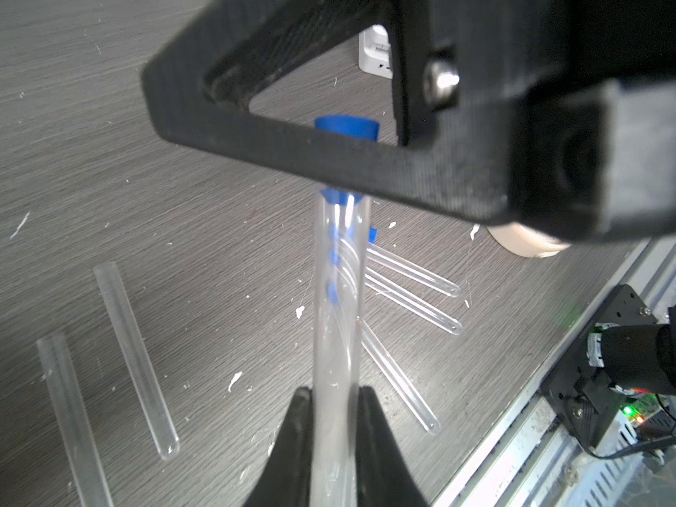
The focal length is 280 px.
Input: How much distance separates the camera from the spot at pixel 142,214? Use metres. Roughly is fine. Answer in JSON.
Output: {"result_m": 0.25}
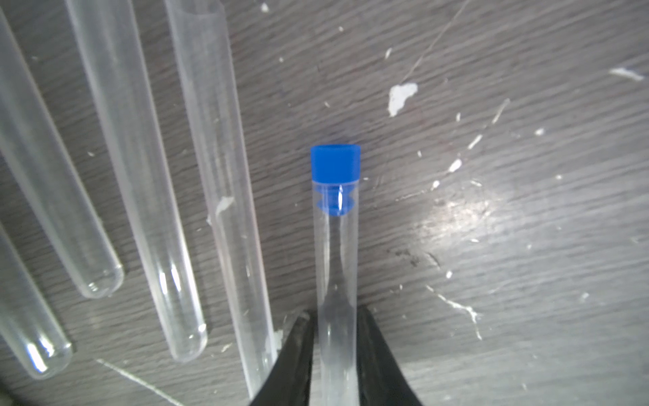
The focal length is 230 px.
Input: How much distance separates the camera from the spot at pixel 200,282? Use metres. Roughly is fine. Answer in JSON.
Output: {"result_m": 0.10}
